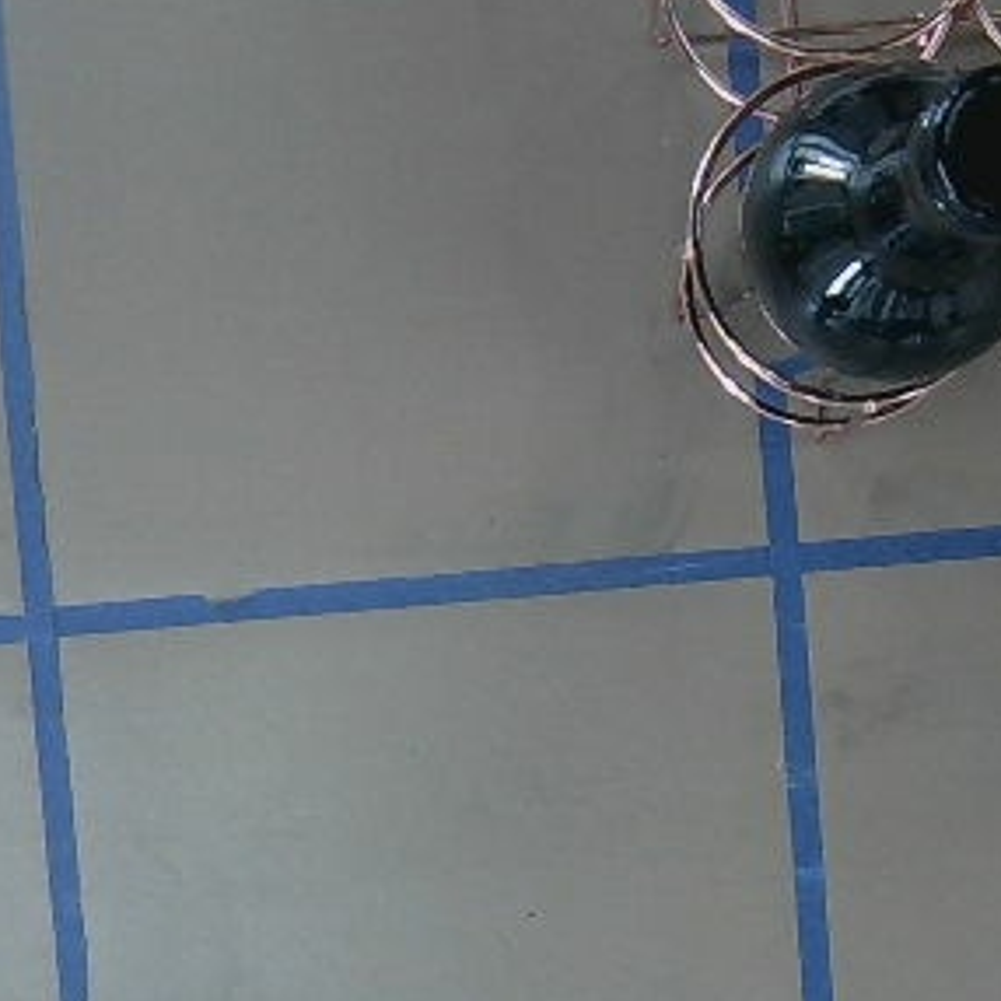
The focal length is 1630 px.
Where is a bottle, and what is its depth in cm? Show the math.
Location: (946, 274)
Edges: (913, 64), (913, 379)
Apparent size = 379 - 64 = 315 px
Real size ≈ 6.8 cm
Depth = focal length * real size / apparent size = 1630 * 6.8 / 315 = 35.2 cm
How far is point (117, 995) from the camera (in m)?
0.536
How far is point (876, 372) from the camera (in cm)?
37.9
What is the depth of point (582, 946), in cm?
53.4
